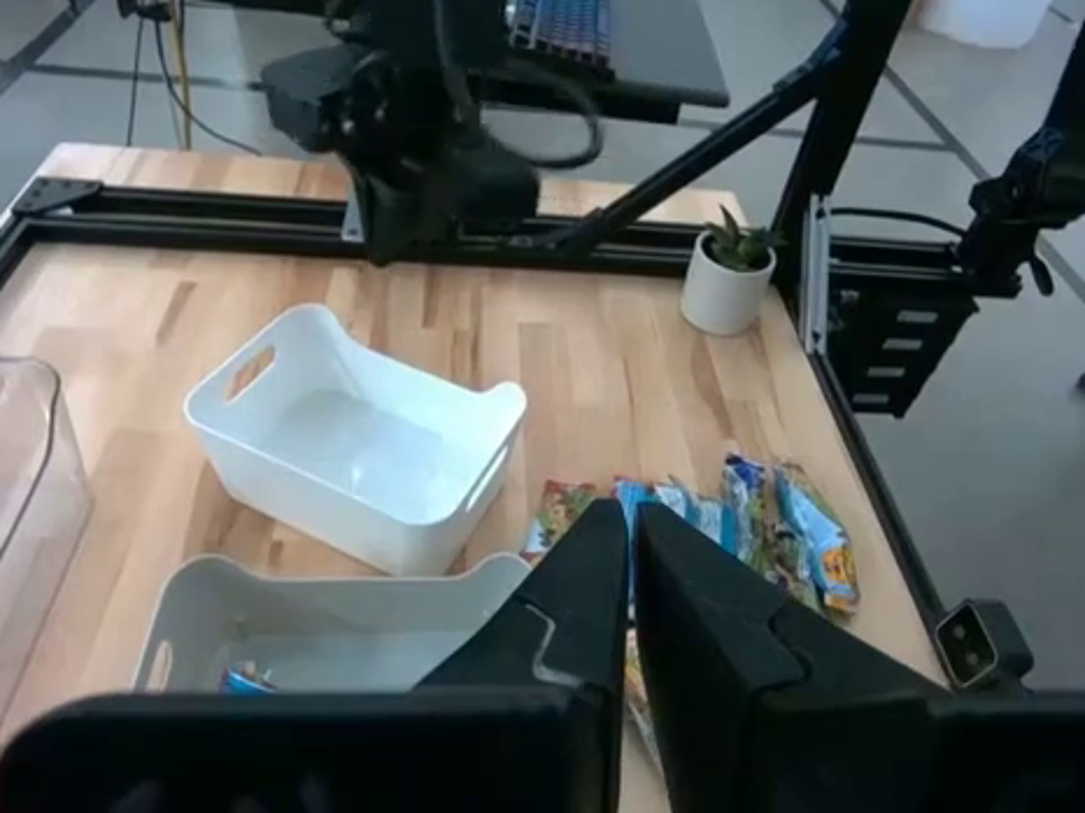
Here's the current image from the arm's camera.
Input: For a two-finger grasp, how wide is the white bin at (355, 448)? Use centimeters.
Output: Around 13.4 cm.
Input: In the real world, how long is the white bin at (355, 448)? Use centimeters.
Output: Around 20.0 cm.
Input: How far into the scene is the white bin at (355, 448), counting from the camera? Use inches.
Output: Around 21.6 in.
